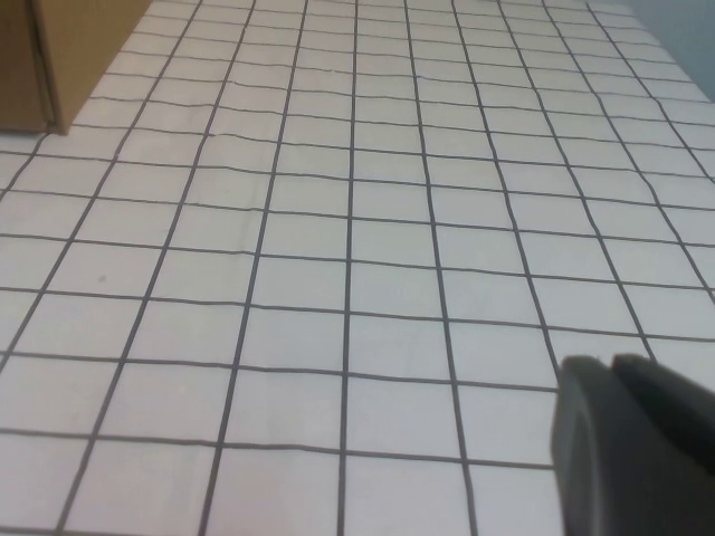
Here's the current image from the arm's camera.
Depth check: which is nearer the camera, the spot at pixel 49,36 or the spot at pixel 66,351? -> The spot at pixel 66,351.
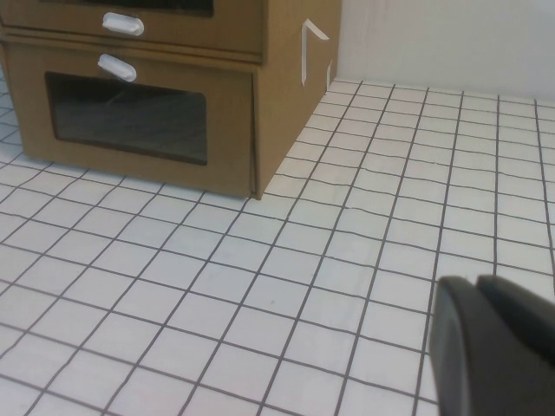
Depth check: which is nearer the camera, the spot at pixel 509,101 or the spot at pixel 362,186? -> The spot at pixel 362,186.
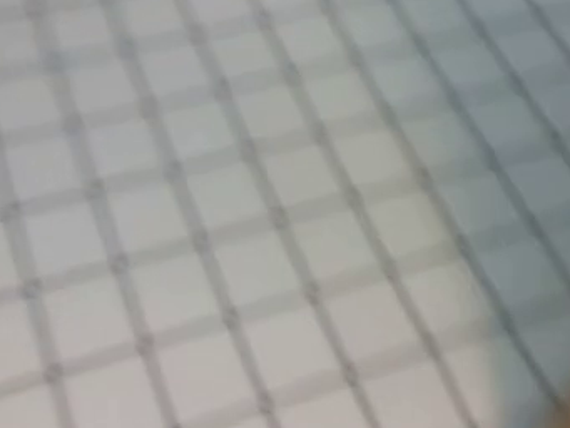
Depth check: which is nearer the camera, the spot at pixel 391,166 or the spot at pixel 478,383? -> The spot at pixel 478,383.
